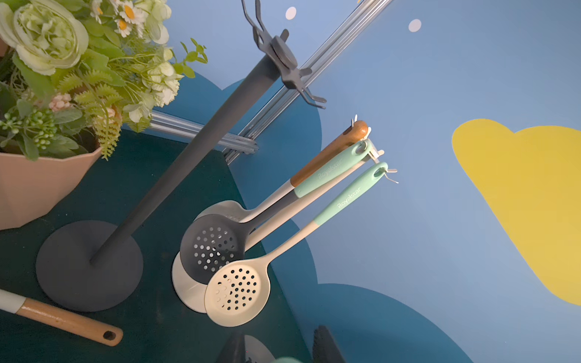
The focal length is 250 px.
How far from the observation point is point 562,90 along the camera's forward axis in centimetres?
44.5

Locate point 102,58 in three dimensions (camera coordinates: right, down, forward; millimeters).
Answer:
(-184, -112, 239)

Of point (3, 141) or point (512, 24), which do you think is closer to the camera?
point (3, 141)

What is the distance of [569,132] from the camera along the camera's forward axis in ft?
1.442

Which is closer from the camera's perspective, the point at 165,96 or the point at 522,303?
the point at 165,96

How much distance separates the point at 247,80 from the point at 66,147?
0.216 metres

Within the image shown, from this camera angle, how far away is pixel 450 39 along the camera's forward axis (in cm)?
52.6

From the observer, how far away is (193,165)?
0.249m

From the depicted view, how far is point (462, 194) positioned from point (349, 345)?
1.400ft

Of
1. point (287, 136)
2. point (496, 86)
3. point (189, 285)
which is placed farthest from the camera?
point (287, 136)

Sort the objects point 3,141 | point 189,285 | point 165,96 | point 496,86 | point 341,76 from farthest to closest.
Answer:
point 341,76
point 496,86
point 189,285
point 165,96
point 3,141

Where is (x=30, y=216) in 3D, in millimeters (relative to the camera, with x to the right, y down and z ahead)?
(-337, 42, 303)

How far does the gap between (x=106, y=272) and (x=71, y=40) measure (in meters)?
0.305

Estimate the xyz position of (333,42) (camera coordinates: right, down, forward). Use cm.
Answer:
(10.3, -31.7, 62.9)

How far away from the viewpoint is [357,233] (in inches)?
24.23

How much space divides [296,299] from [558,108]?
0.658 m

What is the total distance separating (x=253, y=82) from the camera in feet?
0.658

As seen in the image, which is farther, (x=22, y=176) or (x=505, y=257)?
(x=505, y=257)

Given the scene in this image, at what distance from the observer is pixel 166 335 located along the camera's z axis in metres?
0.388

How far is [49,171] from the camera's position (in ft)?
0.780

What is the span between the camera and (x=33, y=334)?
0.275 metres

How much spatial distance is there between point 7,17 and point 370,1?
61.5cm

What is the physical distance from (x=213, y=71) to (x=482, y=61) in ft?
1.749
